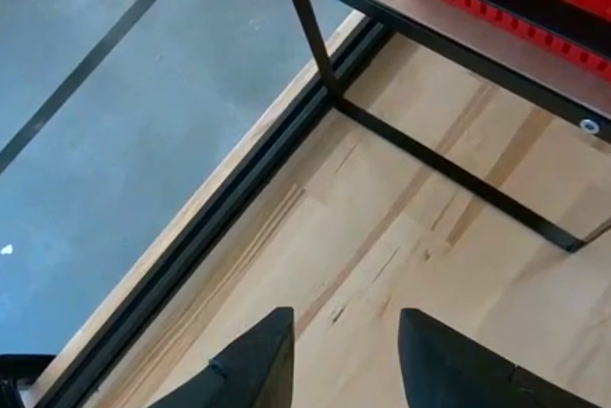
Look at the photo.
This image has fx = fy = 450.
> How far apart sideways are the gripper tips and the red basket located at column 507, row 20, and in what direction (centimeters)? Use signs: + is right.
6.3
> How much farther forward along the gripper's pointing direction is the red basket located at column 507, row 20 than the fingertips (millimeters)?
95
